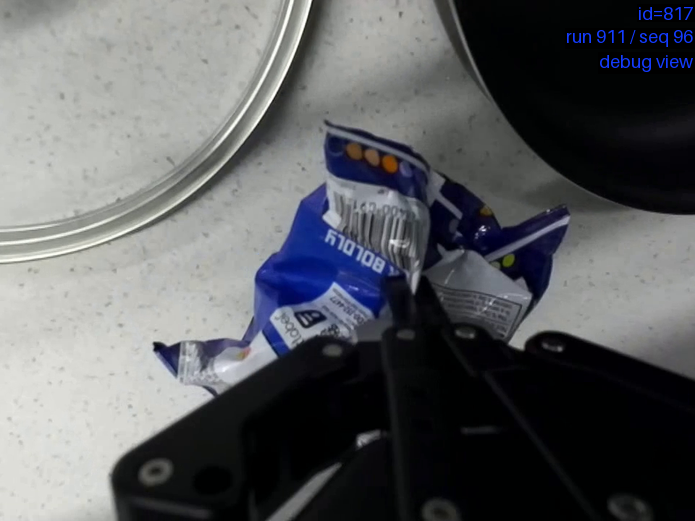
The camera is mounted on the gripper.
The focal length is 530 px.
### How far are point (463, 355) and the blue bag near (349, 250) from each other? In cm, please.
approximately 6.1 centimeters

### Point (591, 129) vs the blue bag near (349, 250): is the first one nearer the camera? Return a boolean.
false

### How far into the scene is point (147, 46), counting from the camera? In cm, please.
approximately 20.4 centimeters

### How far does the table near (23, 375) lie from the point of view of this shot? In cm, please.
approximately 26.7 centimeters

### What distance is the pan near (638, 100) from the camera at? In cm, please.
approximately 25.4 centimeters

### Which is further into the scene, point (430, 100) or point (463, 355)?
point (430, 100)

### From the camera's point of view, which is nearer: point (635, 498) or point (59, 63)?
point (635, 498)

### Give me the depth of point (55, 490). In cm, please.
approximately 31.2 centimeters

